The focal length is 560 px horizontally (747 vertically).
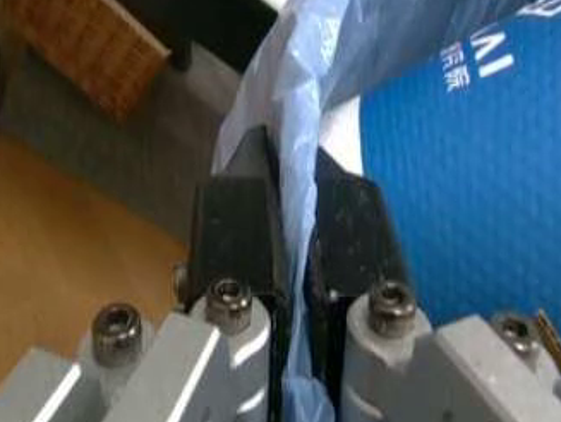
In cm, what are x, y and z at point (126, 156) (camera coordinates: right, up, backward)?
(-31.0, 8.2, -108.1)

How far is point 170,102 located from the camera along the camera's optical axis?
1.23 meters

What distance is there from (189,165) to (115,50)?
26.0 cm

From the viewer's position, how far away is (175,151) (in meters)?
1.17

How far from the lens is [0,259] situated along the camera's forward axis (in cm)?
92.9

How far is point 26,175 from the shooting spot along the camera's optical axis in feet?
3.39

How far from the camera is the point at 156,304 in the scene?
3.594ft

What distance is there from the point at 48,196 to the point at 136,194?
176 mm

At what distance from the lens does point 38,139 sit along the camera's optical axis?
41.20 inches

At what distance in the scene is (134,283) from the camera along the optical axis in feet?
3.56

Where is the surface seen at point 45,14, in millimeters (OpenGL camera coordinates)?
(-432, 270, -964)

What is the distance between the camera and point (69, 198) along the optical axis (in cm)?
107.3

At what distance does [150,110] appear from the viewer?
1.18 m

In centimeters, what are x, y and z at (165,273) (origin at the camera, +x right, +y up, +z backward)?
(-24.2, -9.6, -114.7)
